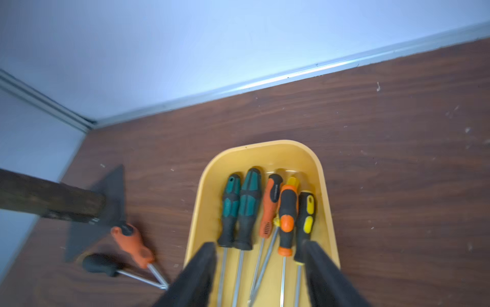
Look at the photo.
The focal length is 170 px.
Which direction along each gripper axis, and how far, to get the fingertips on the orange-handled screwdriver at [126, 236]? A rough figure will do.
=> left by 9 inches, down by 6 inches and forward by 6 inches
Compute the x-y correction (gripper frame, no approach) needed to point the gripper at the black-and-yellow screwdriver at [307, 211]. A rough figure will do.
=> right by 2 inches and down by 3 inches
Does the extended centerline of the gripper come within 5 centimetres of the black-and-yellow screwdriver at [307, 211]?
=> nope
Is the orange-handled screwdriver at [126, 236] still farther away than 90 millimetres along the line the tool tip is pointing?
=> yep
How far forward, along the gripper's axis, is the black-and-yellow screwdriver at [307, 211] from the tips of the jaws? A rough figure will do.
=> around 4 inches
